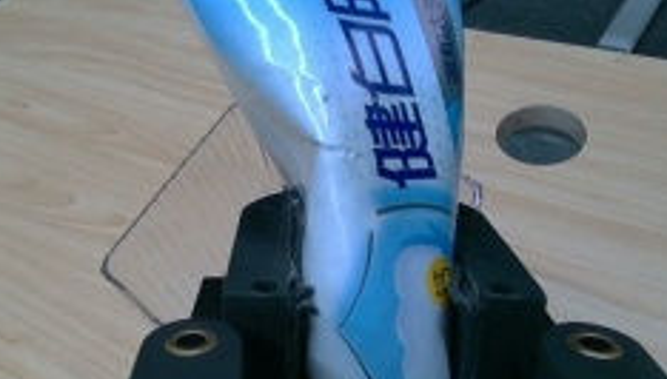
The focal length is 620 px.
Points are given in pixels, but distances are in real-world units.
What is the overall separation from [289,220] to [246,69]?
0.024 m

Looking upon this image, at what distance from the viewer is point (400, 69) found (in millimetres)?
89

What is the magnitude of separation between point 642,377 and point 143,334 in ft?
0.967

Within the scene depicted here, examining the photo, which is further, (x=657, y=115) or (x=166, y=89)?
(x=166, y=89)

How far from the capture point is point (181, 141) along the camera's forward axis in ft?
1.393

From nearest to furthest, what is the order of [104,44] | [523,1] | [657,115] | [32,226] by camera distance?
[657,115], [32,226], [104,44], [523,1]

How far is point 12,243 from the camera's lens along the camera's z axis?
38.8cm

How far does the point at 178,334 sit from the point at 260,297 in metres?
0.011

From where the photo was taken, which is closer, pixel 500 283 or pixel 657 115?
pixel 500 283

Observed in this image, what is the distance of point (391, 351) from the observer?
0.266ft

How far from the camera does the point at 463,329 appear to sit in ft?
0.266

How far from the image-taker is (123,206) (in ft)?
1.287

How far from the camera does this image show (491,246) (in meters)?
0.090

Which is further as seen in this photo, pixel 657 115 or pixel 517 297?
pixel 657 115

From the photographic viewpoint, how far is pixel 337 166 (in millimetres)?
84

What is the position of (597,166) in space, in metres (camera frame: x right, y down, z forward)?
(0.143, -0.012, 0.345)

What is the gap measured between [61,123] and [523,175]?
334 mm

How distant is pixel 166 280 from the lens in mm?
243

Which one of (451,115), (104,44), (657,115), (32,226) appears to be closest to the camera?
(451,115)

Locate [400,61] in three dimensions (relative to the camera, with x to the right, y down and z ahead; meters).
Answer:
(0.009, -0.018, 0.090)

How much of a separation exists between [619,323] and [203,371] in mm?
263

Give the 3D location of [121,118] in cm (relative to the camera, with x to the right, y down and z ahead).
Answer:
(-15.7, -5.2, 45.5)

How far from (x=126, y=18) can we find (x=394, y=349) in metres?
0.535
